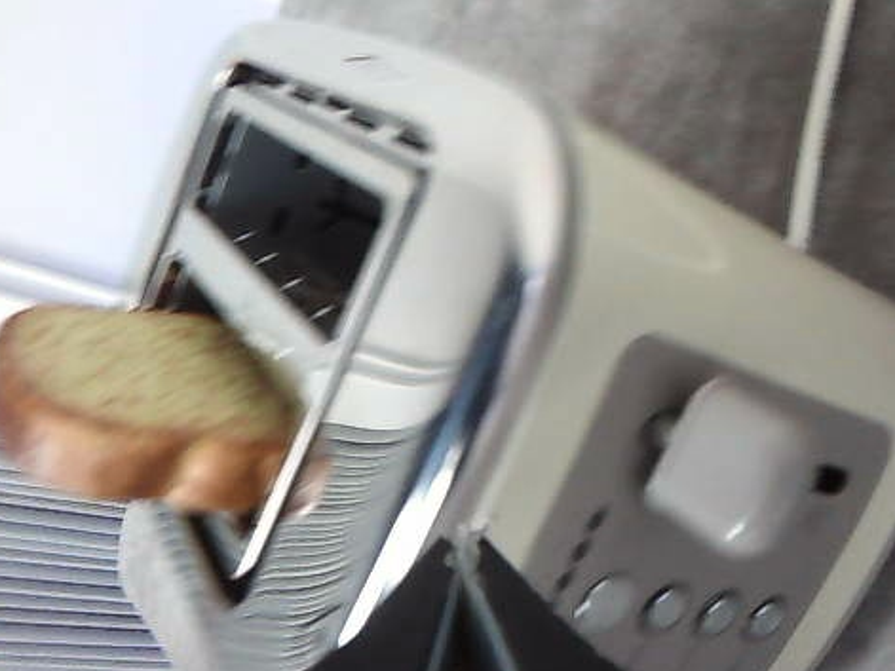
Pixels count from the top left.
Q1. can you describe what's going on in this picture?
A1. a cream and grey toaster is seen at a tilt, with a slice of bread sticking out of one of its slots. there's a lever and a row of round buttons on its side, and a dark pointed gripper pokes in from the bottom. the surface behind it is grey, and there's a ridged pale area at the lower left.

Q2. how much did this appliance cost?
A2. i can't tell what it cost from a photo.

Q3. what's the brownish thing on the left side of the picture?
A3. it's a slice of bread with a brown crust.

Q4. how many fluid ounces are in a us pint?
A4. there are 16 us fluid ounces in a us pint.

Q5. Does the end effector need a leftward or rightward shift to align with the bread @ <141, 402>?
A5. Left

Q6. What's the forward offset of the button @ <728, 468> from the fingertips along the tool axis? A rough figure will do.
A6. 30 mm

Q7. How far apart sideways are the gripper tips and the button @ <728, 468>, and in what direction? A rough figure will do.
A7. 48 mm right

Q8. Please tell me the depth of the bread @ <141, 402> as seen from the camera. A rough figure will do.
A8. 221 mm

